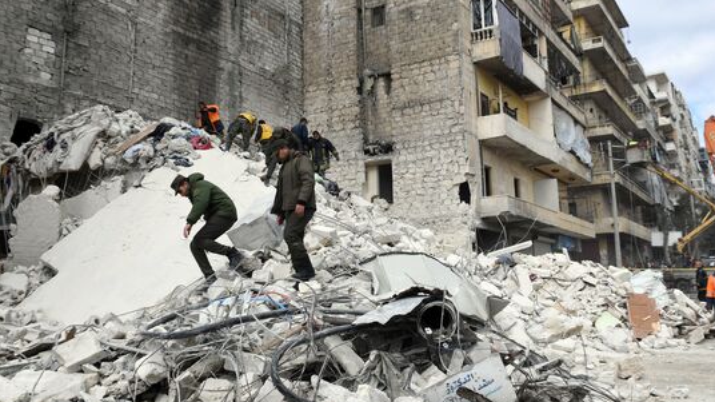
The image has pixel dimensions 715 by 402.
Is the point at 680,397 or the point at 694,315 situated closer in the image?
the point at 680,397

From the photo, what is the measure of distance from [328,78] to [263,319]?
17.0m

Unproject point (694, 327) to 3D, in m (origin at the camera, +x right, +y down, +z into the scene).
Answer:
(6.10, 2.29, 9.87)

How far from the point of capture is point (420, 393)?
3.73m

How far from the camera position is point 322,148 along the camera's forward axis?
13.8 m

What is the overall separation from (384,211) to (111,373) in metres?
14.1

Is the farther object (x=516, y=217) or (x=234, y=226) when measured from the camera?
(x=516, y=217)

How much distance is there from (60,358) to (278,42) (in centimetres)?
1734

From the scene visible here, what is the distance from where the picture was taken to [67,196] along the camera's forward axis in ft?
36.8

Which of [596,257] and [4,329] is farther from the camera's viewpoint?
[596,257]

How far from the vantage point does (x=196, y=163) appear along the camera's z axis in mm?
10276

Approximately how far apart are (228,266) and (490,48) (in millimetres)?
13847

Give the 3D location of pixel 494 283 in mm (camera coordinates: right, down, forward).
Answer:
(2336, 1410, 9337)

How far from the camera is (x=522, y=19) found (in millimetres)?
19707

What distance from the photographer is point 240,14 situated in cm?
1880

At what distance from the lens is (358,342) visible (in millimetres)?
4218

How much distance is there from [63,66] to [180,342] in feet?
38.3

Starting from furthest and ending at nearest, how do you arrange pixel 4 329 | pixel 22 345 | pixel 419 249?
pixel 419 249, pixel 4 329, pixel 22 345

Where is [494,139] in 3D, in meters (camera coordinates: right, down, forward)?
(4.50, -2.02, 17.91)

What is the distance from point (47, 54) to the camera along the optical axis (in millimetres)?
13159

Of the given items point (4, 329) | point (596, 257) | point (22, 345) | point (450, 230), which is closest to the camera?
point (22, 345)

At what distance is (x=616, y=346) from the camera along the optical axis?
868 centimetres

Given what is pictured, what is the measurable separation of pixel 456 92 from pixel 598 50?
48.8ft
